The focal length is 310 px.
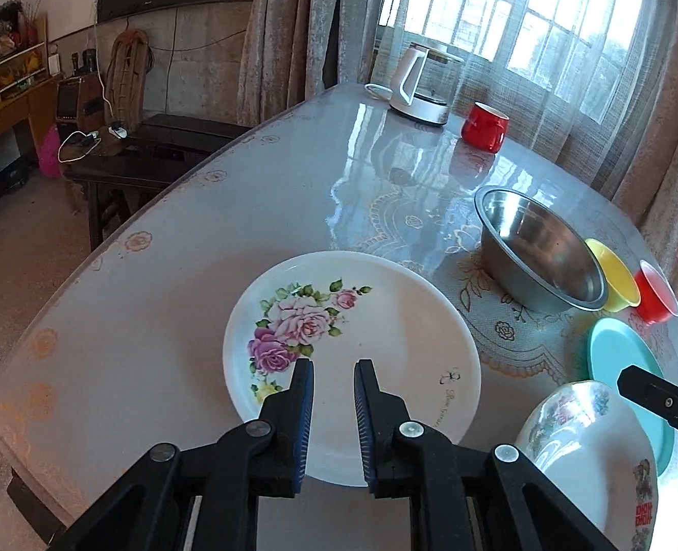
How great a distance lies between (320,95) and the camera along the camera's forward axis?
600mm

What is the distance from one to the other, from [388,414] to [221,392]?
0.121 m

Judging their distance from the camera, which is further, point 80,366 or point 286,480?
point 80,366

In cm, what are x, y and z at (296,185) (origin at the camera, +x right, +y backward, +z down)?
(-4.5, -32.7, -9.7)

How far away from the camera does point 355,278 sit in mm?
227

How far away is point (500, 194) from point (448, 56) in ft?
1.299

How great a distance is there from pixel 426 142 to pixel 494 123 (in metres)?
0.161

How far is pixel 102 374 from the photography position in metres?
0.151

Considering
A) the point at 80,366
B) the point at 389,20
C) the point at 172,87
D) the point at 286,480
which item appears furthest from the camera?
the point at 172,87

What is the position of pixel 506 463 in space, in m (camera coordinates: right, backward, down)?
(0.042, -0.059, 0.046)

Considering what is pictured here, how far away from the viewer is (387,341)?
8.19 inches

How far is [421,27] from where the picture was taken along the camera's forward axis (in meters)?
0.810

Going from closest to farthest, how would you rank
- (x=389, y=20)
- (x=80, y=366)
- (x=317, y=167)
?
(x=80, y=366) < (x=317, y=167) < (x=389, y=20)

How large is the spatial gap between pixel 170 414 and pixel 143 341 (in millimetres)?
55

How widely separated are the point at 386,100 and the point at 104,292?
69.0 centimetres

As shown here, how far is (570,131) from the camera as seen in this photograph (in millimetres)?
828

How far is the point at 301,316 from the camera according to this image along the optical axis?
204 millimetres

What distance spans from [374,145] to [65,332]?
45.0 cm

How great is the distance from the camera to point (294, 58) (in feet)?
3.025

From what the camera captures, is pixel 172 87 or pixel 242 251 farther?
pixel 172 87

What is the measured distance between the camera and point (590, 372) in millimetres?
208

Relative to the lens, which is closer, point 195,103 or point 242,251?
point 242,251

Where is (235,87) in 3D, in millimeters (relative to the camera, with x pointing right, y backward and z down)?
(-457, -1165, -844)
